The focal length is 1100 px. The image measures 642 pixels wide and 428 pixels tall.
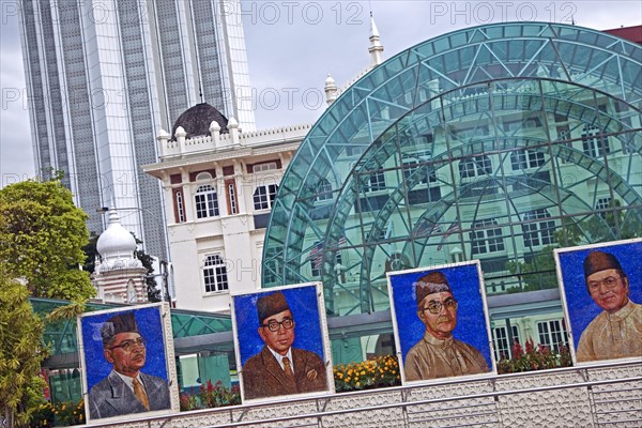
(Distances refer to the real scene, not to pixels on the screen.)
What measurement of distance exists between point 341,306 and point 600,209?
7.73 meters

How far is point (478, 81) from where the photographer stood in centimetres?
3177

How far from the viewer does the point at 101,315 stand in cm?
2817

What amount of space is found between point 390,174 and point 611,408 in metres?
10.7

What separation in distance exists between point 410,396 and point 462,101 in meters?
9.92

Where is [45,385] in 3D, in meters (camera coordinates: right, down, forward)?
(-7.38, 4.60, 29.59)

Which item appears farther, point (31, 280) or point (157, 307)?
point (31, 280)

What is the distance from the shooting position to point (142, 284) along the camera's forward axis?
2773 inches

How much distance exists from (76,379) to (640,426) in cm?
1569

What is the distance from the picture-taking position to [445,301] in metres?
26.6

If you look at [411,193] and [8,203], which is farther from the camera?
[8,203]

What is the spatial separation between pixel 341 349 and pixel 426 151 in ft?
21.2

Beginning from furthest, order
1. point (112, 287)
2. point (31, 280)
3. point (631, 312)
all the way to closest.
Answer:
point (112, 287)
point (31, 280)
point (631, 312)

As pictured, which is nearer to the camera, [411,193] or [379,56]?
[411,193]

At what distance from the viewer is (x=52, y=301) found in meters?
30.8

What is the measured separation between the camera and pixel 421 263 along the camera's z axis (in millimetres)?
31422

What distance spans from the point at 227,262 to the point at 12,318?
3827cm

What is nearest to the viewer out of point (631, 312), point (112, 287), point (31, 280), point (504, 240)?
point (631, 312)

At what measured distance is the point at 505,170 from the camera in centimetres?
3159

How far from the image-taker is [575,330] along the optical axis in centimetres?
2600

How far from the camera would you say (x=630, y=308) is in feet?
85.1

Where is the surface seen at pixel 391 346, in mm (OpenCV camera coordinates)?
(1904, 3591, 30016)

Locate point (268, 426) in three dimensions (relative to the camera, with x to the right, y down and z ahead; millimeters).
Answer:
(-1223, 4903, 25500)
